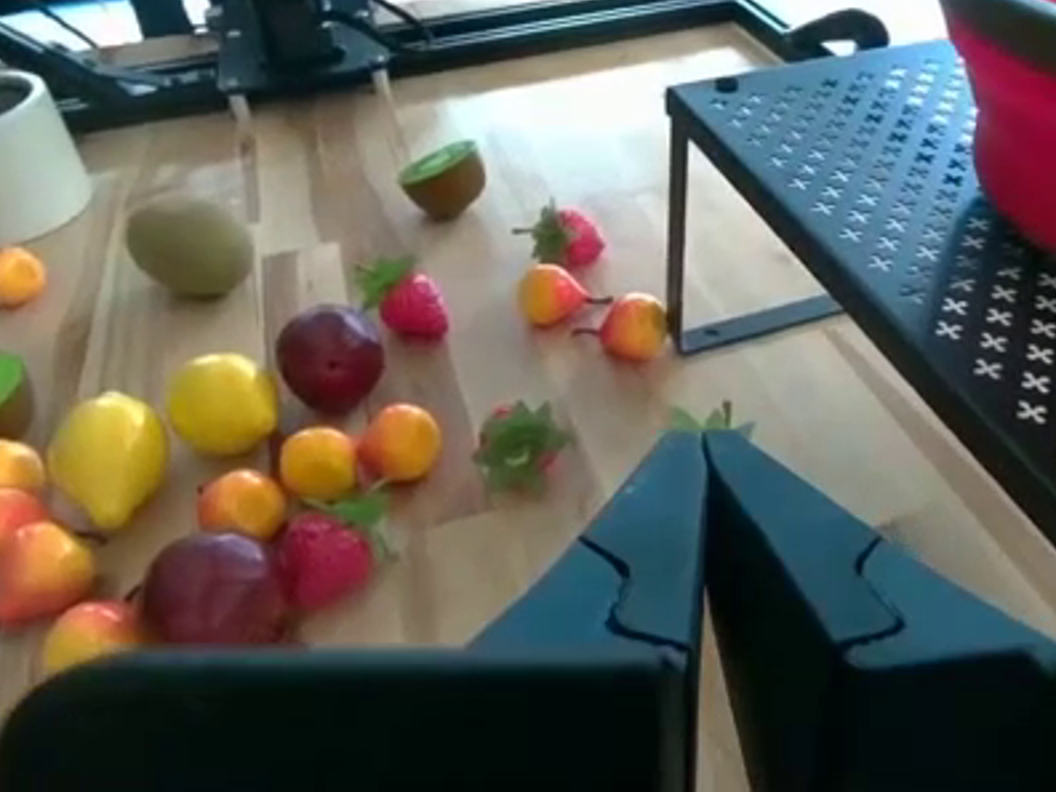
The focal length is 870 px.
1. To move the yellow lemon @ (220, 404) toward the frame edge it is already nearest, should the wrist yaw left or right?
Right
2. Which way, left or right, should you tell someone standing behind the camera and facing the same way to turn so the yellow lemon is straight ahead?
Left
3. As a diptych made by cutting this image in two, which panel shows the green fruit @ (190, 241), right or left?
Left
